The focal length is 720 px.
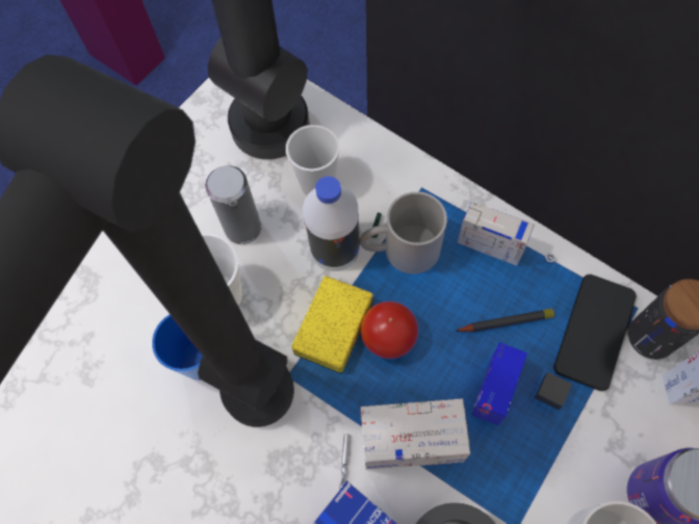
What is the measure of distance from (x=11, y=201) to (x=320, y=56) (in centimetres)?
180.5

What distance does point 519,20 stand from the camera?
1206mm

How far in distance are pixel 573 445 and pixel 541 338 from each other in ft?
0.46

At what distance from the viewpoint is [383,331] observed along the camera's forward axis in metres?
0.88

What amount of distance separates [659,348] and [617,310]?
8.1 cm

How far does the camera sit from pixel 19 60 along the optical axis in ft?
6.91

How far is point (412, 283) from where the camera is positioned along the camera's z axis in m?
0.97

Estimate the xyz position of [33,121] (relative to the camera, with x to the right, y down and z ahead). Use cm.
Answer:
(-15.5, -6.9, 35.1)

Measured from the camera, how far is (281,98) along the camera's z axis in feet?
3.12

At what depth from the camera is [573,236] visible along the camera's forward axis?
1.62 m

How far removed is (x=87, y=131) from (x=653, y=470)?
698 mm

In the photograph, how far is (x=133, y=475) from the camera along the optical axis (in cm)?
88.5

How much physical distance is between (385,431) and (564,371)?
0.25 metres

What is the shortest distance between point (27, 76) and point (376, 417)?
1.910ft

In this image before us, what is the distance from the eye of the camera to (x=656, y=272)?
1524 millimetres

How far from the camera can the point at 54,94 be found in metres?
0.35

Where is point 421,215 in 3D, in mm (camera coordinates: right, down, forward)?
(98, -63, 974)

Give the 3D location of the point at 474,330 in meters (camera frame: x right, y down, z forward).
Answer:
(0.163, 0.089, 0.934)
